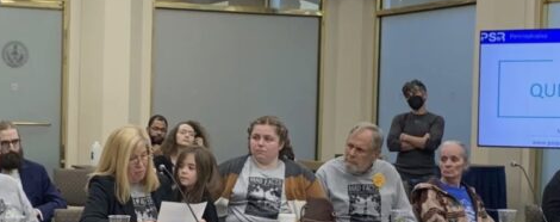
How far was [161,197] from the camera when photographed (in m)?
5.13

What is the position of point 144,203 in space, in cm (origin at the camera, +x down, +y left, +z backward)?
(42, 62, -506)

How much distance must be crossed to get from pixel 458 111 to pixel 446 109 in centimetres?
20

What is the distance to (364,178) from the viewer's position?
19.2 ft

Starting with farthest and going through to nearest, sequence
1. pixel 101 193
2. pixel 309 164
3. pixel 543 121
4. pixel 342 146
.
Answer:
pixel 342 146, pixel 309 164, pixel 543 121, pixel 101 193

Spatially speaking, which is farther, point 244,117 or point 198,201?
point 244,117

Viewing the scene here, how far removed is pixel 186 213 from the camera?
4.92 metres

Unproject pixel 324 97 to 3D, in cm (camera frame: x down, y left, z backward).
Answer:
(-15, -49, -1217)

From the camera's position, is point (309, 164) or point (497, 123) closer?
point (497, 123)

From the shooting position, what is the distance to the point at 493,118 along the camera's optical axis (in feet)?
28.2

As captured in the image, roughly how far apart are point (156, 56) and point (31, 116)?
142 cm

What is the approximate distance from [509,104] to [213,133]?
3985 millimetres

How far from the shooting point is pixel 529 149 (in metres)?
9.58

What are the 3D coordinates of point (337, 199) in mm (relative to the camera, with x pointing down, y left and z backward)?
(460, -299, -5797)

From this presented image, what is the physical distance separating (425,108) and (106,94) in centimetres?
312

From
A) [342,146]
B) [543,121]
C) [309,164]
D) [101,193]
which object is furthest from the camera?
[342,146]

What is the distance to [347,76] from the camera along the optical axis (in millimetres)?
12054

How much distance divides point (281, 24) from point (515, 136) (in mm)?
4092

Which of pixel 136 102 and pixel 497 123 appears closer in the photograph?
pixel 497 123

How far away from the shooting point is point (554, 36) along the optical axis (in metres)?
8.22

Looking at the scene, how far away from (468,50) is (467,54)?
0.12 ft

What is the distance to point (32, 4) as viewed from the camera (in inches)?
434

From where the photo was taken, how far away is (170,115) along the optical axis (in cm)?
1155
